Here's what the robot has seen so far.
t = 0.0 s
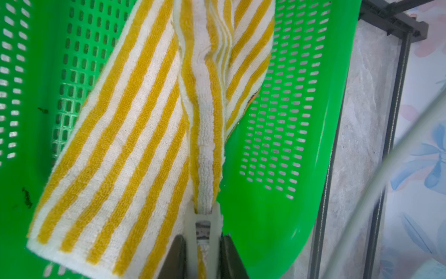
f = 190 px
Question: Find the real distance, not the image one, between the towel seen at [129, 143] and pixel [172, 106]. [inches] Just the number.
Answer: 1.6

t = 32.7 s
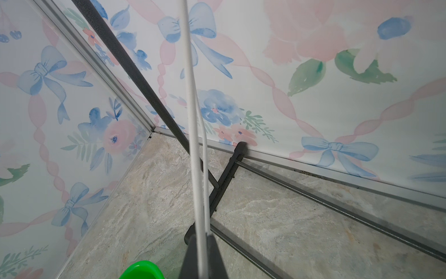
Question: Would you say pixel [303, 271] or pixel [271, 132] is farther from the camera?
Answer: pixel [271, 132]

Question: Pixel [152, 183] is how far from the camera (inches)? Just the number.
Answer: 25.7

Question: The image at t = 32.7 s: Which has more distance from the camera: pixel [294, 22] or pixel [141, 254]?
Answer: pixel [141, 254]

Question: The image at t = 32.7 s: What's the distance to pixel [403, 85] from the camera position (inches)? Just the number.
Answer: 12.1

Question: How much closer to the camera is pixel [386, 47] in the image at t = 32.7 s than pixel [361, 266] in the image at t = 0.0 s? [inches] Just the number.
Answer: 7.6

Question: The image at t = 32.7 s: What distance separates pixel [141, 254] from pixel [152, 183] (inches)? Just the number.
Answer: 8.1

